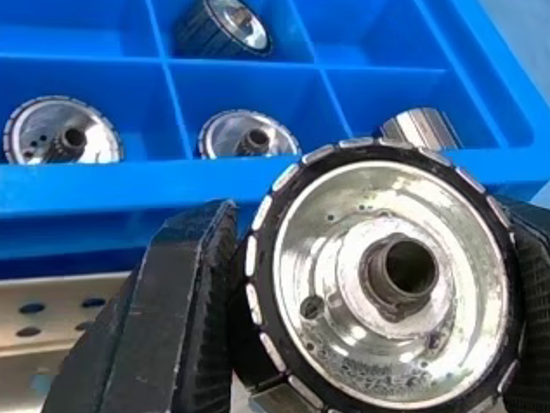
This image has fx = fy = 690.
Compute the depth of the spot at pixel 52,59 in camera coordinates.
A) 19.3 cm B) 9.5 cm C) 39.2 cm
A) 19.3 cm
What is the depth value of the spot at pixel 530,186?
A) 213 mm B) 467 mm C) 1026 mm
A) 213 mm
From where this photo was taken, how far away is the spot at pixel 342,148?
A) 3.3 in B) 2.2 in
A) 3.3 in
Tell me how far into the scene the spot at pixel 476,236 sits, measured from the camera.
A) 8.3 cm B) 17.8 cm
A) 8.3 cm
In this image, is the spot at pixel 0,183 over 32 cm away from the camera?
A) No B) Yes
A) No
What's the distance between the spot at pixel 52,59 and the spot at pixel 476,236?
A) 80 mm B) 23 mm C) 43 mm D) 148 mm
D) 148 mm
